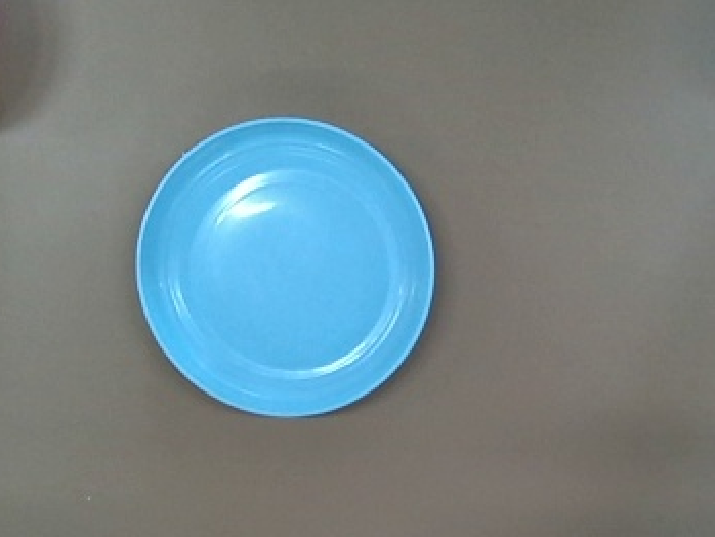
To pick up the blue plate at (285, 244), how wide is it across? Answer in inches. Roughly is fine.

8

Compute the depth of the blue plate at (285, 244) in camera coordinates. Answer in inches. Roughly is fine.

22

